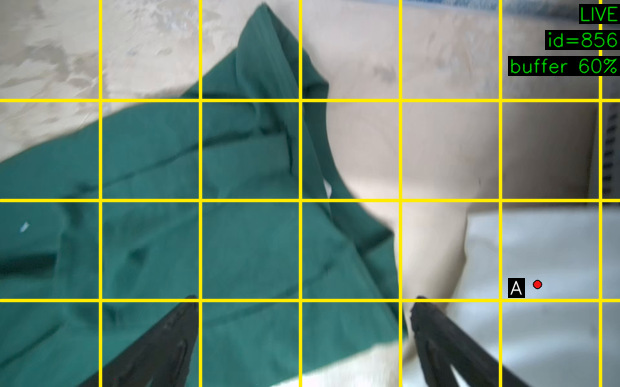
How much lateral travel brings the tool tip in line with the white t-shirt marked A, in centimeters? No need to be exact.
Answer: right 15 centimetres
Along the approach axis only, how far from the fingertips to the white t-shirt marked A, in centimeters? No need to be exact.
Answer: 4 centimetres
